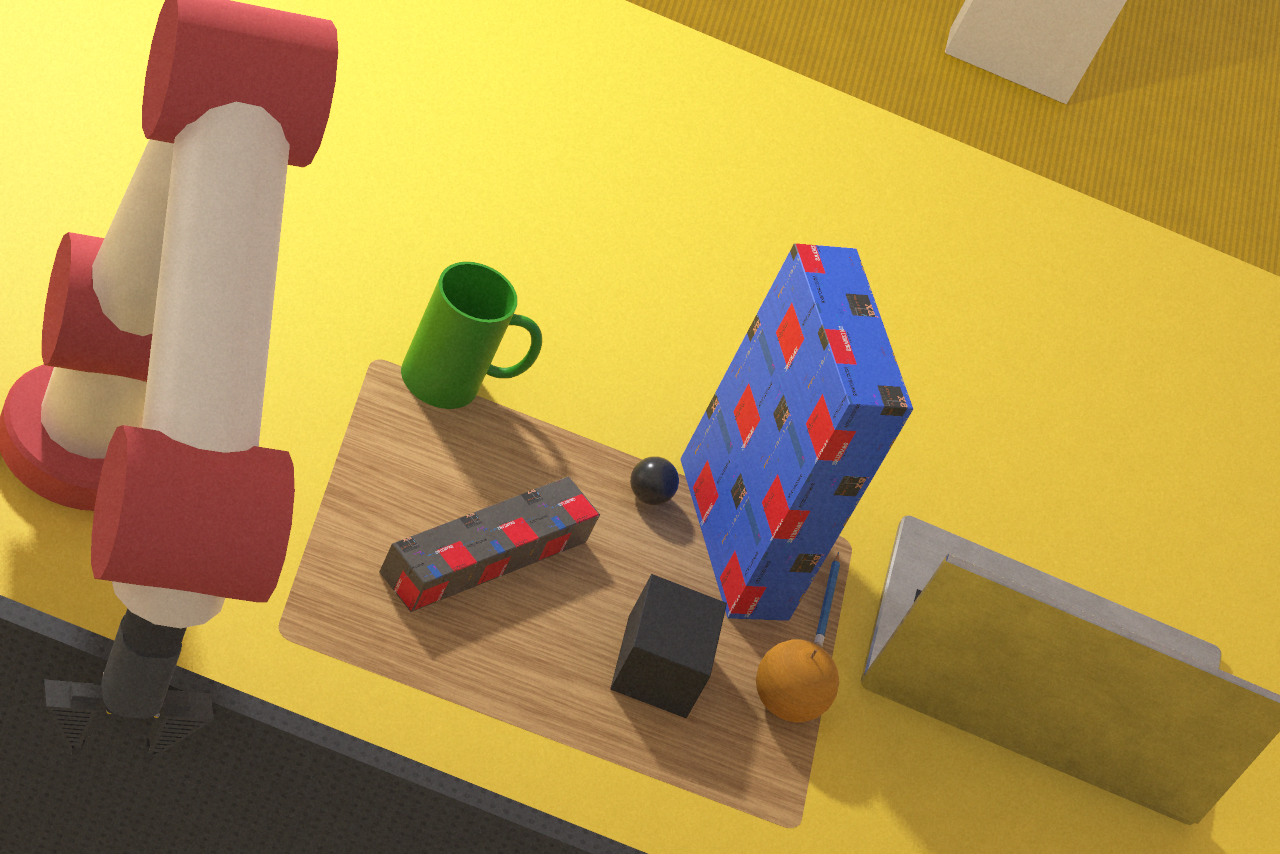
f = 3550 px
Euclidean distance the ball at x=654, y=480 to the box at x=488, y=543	0.19 m
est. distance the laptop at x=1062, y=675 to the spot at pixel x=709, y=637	0.30 m
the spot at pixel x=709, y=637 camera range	2.95 m
